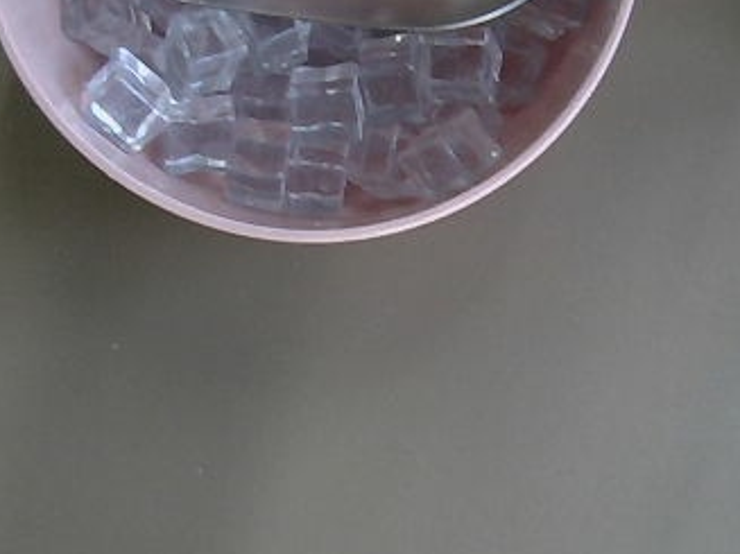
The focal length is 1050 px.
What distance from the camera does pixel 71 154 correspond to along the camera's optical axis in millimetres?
410

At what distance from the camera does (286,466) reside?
39.8 cm

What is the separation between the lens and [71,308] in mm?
403

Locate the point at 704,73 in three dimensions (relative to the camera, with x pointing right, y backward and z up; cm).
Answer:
(13.2, -41.7, 8.0)

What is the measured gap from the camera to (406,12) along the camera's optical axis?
0.337 meters

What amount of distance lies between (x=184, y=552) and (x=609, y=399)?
17.4 cm

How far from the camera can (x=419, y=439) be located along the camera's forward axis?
1.310 ft

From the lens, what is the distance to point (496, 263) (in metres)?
0.407

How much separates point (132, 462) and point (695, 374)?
0.220m

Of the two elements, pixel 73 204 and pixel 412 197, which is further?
pixel 73 204

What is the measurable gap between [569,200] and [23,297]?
0.699 ft

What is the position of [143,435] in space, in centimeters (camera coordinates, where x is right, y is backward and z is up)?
(-8.6, -39.8, -6.1)

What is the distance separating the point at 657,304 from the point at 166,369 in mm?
192

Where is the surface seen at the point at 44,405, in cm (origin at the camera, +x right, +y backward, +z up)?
(-12.4, -39.9, -4.9)

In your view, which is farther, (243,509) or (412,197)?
(243,509)

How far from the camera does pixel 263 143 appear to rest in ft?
1.183

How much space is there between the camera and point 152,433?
0.399 meters

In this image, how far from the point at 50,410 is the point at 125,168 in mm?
123

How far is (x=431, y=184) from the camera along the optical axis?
0.344m

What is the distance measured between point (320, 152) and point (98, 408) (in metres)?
0.133
